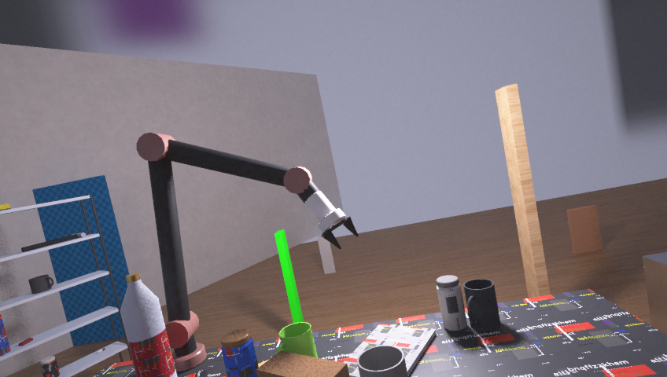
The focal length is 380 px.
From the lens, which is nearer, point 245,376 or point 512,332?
point 245,376

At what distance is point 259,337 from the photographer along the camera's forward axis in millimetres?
2591

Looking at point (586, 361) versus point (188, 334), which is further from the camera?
point (188, 334)

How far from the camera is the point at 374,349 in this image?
0.753m

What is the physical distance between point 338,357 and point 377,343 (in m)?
0.104

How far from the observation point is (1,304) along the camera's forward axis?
6.233ft

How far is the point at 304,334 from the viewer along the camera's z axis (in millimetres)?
922

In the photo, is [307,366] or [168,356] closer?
[307,366]

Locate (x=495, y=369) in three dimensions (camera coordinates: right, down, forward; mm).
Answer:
(340, 379, 787)

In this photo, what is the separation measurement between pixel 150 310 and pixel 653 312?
7.100ft

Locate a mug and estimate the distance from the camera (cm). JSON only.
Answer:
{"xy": [482, 305], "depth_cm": 93.5}

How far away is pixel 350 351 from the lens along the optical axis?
97.6 centimetres

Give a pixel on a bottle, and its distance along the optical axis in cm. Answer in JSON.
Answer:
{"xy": [146, 331], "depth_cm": 91.8}

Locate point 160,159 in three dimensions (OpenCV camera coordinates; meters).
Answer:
(-0.466, -0.079, 1.013)

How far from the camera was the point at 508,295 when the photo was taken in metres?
2.471

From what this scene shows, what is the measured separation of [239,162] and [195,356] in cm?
55.9

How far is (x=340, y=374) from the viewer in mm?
759

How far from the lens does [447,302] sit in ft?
3.161

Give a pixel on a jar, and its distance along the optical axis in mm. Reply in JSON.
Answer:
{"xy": [239, 354], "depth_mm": 834}

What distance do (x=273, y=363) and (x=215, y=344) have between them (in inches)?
79.76
